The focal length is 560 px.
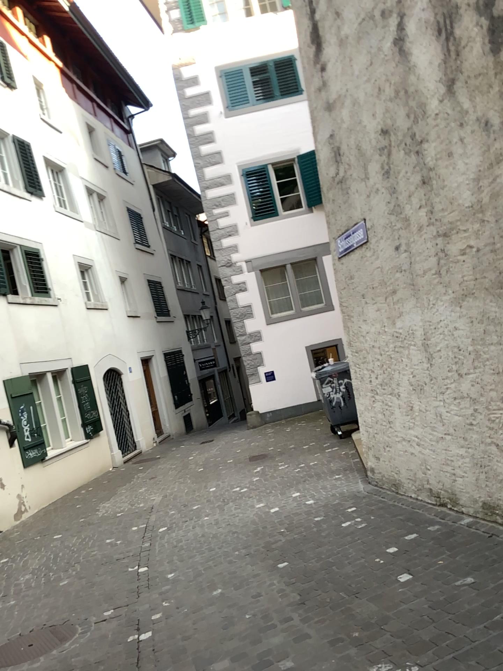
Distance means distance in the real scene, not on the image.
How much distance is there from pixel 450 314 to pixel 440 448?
3.89 feet

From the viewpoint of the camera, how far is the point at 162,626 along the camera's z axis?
13.4 ft

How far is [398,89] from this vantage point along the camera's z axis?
408 cm

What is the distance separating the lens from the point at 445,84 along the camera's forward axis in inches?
137

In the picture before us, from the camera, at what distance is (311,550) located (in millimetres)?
4621

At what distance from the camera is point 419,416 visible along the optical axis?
4727 mm

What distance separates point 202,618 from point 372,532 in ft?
5.01

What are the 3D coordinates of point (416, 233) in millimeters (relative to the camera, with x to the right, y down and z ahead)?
(1264, -721, 4227)

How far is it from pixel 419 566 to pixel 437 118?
293cm

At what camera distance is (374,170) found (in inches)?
187

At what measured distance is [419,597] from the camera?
3.20 meters

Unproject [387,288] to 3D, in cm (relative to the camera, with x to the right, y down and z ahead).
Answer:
(123, -36, 498)

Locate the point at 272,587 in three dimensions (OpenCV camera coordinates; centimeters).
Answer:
(17, 193, 414)

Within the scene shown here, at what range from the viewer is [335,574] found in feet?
13.0

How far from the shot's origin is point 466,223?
355 centimetres
